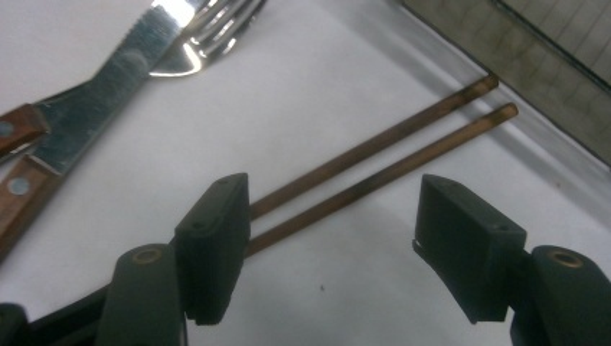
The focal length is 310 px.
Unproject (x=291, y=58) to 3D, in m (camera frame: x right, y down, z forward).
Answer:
(-0.006, -0.050, 0.137)

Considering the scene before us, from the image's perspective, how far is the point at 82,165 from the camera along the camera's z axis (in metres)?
0.12

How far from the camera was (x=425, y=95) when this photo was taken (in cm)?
14.0

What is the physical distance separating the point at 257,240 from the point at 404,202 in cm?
6.4

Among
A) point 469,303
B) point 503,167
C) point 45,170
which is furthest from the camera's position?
point 503,167

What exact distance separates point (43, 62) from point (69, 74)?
0.01m

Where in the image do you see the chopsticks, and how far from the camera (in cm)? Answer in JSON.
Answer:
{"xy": [394, 170], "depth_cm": 13.5}

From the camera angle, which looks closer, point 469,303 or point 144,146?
point 469,303

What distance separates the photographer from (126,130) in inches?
5.03

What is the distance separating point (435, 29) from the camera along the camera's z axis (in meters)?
0.14

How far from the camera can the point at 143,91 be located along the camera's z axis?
13.0 cm

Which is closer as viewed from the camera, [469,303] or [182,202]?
[469,303]

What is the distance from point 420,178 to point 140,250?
0.366 ft

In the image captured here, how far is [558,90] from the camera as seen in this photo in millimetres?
125

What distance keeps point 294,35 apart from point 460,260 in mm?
111

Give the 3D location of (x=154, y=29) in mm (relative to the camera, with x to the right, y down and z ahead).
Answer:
(-61, -58, 126)

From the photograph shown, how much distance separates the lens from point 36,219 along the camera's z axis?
12.2 cm

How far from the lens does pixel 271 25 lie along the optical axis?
0.451 feet
